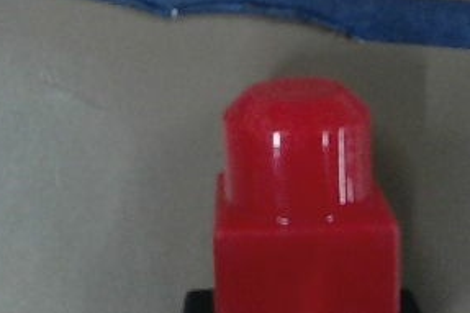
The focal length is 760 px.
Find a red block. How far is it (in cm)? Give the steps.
Position in the image: (307, 233)
Endpoints: (215, 258), (397, 258)
Size in pixels = 397 - 215 = 182 px
True size ~ 3.0 cm
Depth = focal length * true size / size in pixels = 760 * 3.0 / 182 = 12.5 cm
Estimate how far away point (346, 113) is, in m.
0.131
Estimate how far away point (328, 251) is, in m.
0.126
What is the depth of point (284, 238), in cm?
12.6
